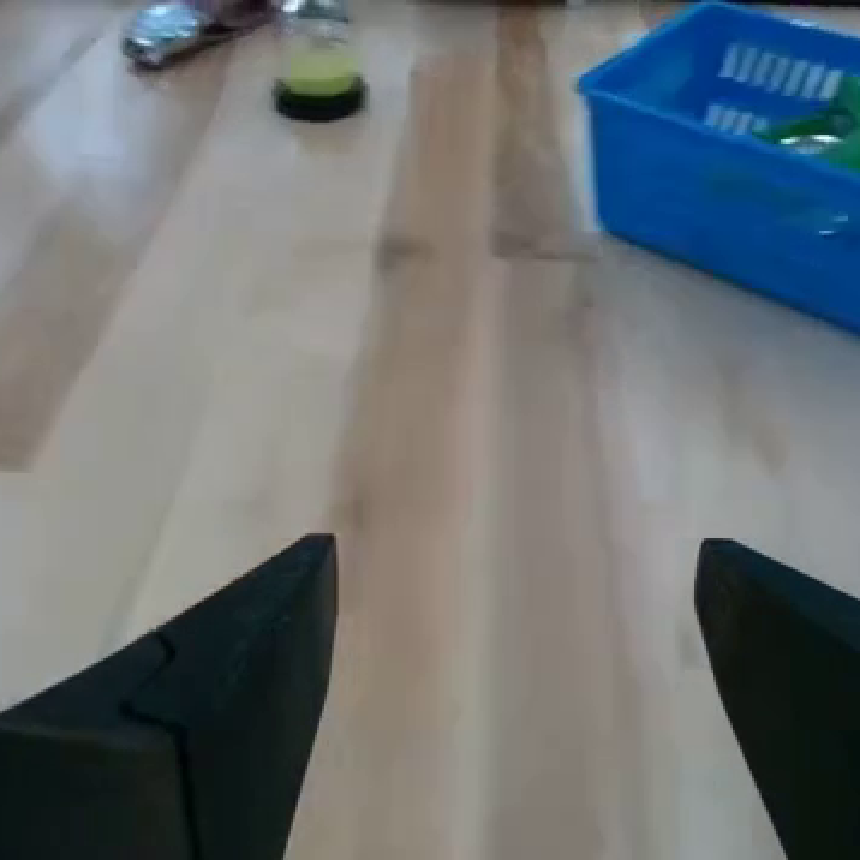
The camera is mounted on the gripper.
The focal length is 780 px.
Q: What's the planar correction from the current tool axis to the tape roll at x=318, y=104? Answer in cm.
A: 7.1 cm to the left; 7.4 cm up
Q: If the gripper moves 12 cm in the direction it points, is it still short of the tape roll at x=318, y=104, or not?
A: yep
